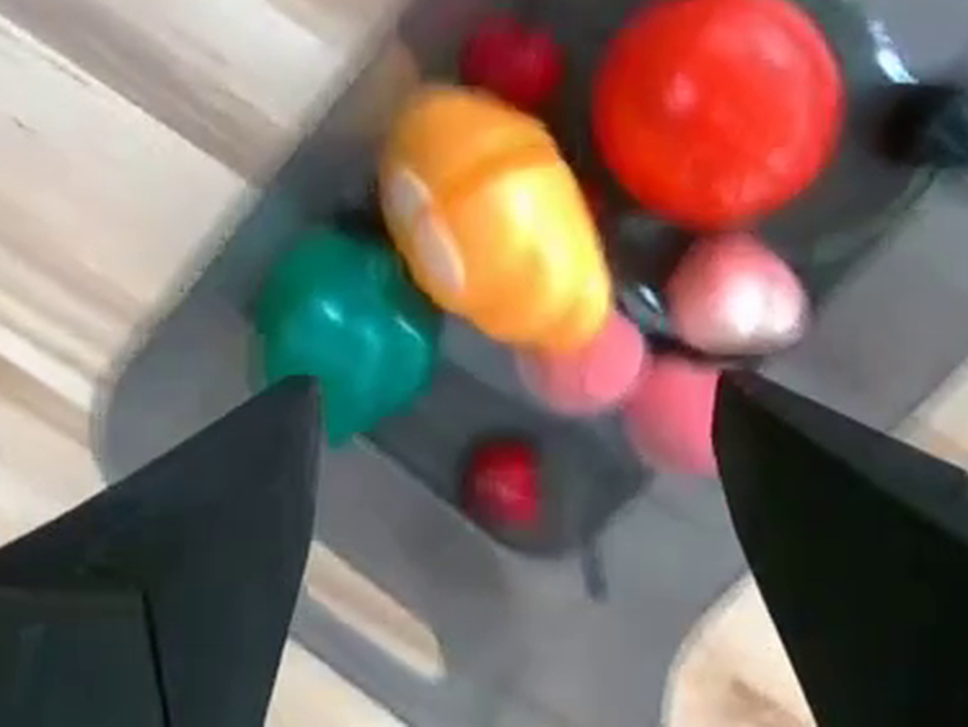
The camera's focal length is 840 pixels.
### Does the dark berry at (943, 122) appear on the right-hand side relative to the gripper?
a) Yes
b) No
a

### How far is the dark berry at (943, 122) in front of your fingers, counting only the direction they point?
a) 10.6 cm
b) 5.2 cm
a

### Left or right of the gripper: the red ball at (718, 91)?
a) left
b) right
b

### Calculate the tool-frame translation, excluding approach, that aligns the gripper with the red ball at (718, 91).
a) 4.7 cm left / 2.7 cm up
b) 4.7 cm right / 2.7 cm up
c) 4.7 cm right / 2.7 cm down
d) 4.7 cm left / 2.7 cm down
b

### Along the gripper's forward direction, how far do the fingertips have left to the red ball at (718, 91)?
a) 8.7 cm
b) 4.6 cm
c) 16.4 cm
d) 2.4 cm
a

